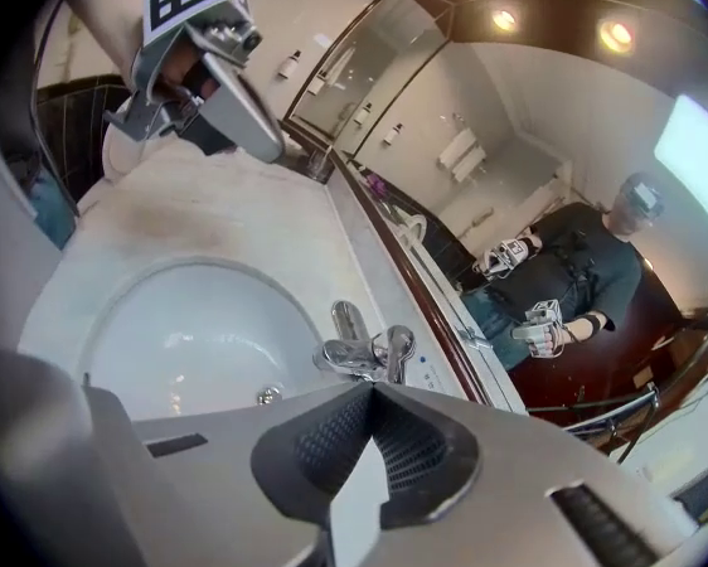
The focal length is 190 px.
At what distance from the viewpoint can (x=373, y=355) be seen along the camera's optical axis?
0.25 m

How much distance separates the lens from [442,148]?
1.26 m

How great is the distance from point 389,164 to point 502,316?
132.7 centimetres

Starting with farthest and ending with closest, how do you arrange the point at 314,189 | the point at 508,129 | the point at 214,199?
the point at 508,129
the point at 314,189
the point at 214,199

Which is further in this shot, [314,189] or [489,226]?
[489,226]

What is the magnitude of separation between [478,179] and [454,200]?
12.89 inches

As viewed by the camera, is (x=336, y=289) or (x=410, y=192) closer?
(x=336, y=289)

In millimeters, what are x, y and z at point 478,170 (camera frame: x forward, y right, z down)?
(1457, 1180, -1108)

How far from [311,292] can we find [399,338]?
0.630ft

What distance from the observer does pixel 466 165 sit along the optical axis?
1363 mm

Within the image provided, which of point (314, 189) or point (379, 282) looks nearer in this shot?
point (379, 282)

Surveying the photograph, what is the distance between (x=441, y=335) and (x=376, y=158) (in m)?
1.44

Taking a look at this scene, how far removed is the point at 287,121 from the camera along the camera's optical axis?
2.800 feet

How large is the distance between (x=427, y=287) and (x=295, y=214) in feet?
1.30

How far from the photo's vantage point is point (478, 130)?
45.69 inches

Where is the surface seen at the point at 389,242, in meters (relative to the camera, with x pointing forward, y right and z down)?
(0.421, 0.081, -0.093)

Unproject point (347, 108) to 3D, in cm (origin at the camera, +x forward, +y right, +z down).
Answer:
(103.7, -7.6, -119.3)

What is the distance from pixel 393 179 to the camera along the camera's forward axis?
1.46 meters

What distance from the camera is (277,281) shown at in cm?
33.0

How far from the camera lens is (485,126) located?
1135mm

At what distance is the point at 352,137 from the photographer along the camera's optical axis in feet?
3.75

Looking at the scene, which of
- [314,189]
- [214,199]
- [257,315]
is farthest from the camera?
[314,189]

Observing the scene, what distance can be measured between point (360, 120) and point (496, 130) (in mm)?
1277
